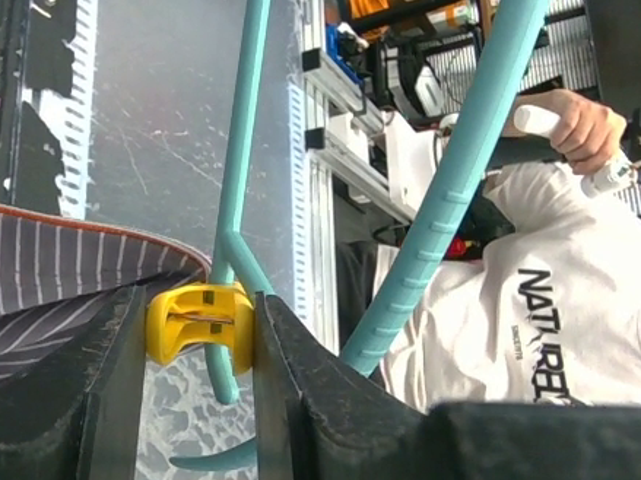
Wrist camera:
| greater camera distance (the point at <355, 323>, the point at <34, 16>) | The point at <355, 323> |
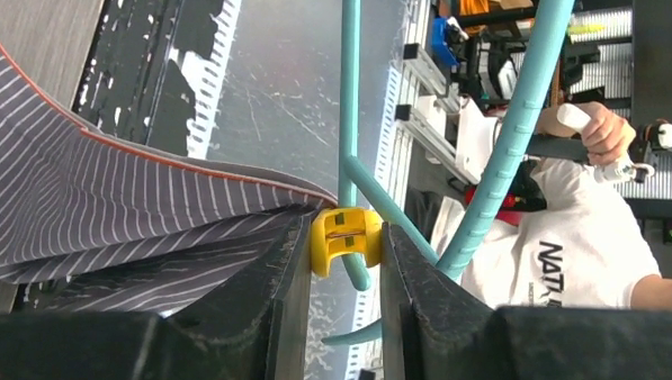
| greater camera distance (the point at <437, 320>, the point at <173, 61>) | The point at <173, 61> |
